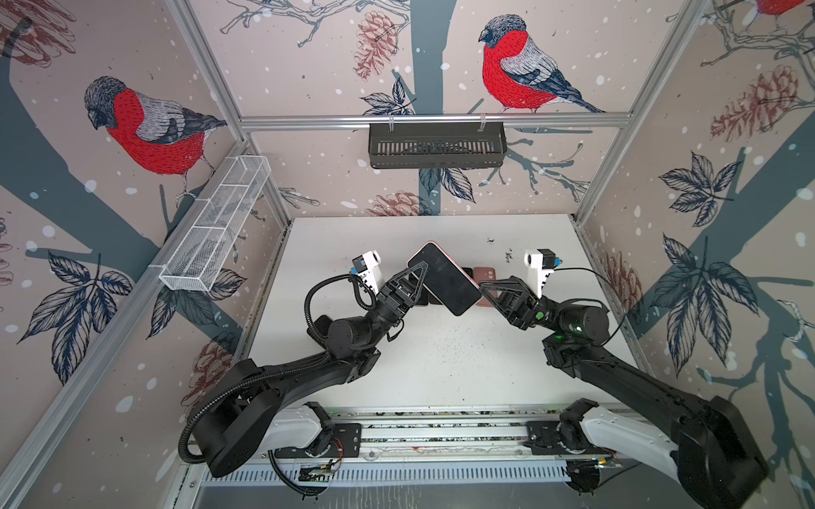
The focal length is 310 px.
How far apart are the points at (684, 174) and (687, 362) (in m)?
0.469
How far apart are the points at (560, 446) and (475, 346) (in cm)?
30.0
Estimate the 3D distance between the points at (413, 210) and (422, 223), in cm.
6.9
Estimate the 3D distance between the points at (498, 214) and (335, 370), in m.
0.919
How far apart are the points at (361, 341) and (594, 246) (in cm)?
102.9
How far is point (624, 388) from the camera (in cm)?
50.5
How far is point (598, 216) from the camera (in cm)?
119.3
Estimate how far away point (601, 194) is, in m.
1.164
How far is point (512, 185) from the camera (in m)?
1.193
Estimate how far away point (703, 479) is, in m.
0.409
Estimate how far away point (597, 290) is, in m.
1.048
